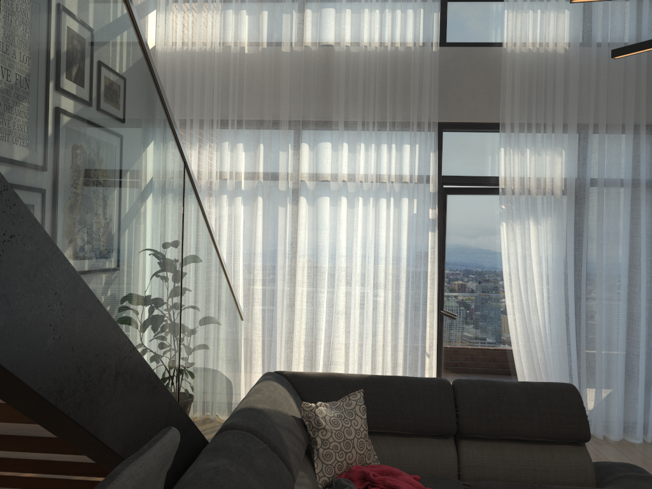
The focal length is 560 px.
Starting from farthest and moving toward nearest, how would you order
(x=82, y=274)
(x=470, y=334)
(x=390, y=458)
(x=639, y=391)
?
(x=470, y=334)
(x=639, y=391)
(x=390, y=458)
(x=82, y=274)

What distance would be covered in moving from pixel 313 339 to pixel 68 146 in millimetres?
3435

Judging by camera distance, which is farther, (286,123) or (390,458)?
(286,123)

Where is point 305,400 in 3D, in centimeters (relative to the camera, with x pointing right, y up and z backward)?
(-11, -80, -291)

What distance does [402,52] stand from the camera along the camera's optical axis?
176 inches

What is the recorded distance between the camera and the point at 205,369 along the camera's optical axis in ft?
7.90

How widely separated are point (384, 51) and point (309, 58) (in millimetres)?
615

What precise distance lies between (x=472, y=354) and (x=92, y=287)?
4022 millimetres

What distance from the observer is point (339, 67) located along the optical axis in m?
4.50

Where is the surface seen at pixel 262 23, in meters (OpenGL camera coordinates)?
(-0.52, 1.81, -4.63)

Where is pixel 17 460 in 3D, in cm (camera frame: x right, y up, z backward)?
(-107, -75, -196)

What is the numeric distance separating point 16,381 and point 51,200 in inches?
14.9

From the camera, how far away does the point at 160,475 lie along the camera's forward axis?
1.38 m

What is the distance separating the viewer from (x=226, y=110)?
470 cm

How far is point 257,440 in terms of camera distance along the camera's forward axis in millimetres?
2092

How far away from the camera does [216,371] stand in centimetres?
258

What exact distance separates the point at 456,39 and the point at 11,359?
4516 millimetres

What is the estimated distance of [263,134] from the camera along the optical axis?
15.0ft

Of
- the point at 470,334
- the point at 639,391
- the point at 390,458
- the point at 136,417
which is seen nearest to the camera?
the point at 136,417

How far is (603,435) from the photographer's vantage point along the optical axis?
14.5ft

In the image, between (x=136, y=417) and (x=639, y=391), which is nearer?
(x=136, y=417)

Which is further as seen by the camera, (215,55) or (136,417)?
(215,55)

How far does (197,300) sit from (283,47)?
2.91m
